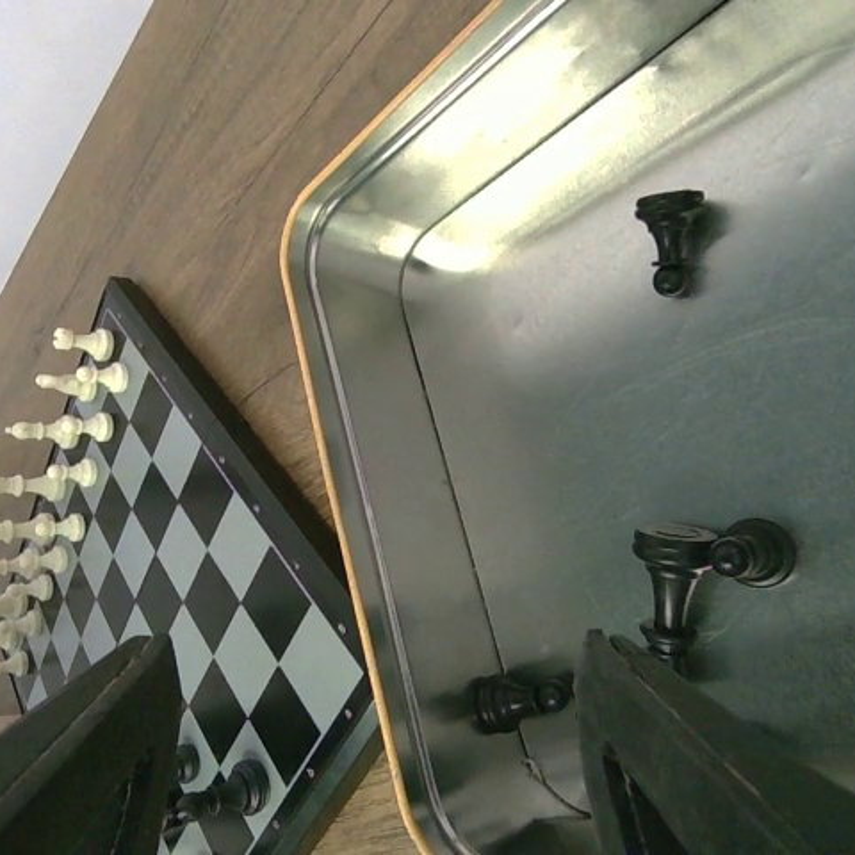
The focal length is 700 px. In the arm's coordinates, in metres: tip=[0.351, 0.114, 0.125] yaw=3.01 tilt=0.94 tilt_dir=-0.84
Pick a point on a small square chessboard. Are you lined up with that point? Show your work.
Small square chessboard: at (196, 551)
Going straight down, the gripper lands at: (674, 607)
Gap right in the image ≈ -0.205 m
Gap up in the image ≈ 0.003 m
Image right, in the arm's axes = (cos(yaw), sin(yaw)) = (cos(3.01), sin(3.01)) = (-0.991, 0.131)
Image up, in the arm's axes = (-sin(yaw), cos(yaw)) = (-0.131, -0.991)
Move = gap right × image right + gap up × image up = -0.205 × (-0.991, 0.131) + 0.003 × (-0.131, -0.991) = (0.203, -0.030) m
Target = tip + move = (0.351, 0.114) + (0.203, -0.030) = (0.554, 0.084) m
Distance to move = √(0.203² + (-0.030)²) = 0.205 m
Lined up (within 0.02 m)? 0.205 ≥ 0.02, so no
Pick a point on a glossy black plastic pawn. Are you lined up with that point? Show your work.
Glossy black plastic pawn: at (672, 212)
Going straight down, the gripper lands at: (674, 607)
Gap right in the image ≈ 0.005 m
Gap up in the image ≈ 0.094 m
Image right, in the arm's axes = (cos(yaw), sin(yaw)) = (cos(3.01), sin(3.01)) = (-0.991, 0.131)
Image up, in the arm's axes = (-sin(yaw), cos(yaw)) = (-0.131, -0.991)
Move = gap right × image right + gap up × image up = 0.005 × (-0.991, 0.131) + 0.094 × (-0.131, -0.991) = (-0.017, -0.092) m
Target = tip + move = (0.351, 0.114) + (-0.017, -0.092) = (0.334, 0.022) m
Distance to move = √((-0.017)² + (-0.092)²) = 0.094 m
Lined up (within 0.02 m)? 0.094 ≥ 0.02, so no
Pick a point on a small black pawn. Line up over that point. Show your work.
Small black pawn: at (244, 793)
Going straight down, the gripper lands at: (674, 607)
Gap right in the image ≈ -0.162 m
Gap up in the image ≈ -0.086 m
Image right, in the arm's axes = (cos(yaw), sin(yaw)) = (cos(3.01), sin(3.01)) = (-0.991, 0.131)
Image up, in the arm's axes = (-sin(yaw), cos(yaw)) = (-0.131, -0.991)
Move = gap right × image right + gap up × image up = -0.162 × (-0.991, 0.131) + (-0.086) × (-0.131, -0.991) = (0.172, 0.064) m
Target = tip + move = (0.351, 0.114) + (0.172, 0.064) = (0.523, 0.178) m
Distance to move = √(0.172² + 0.064²) = 0.184 m
Already lined up (within 0.02 m)? 0.184 ≥ 0.02, so no
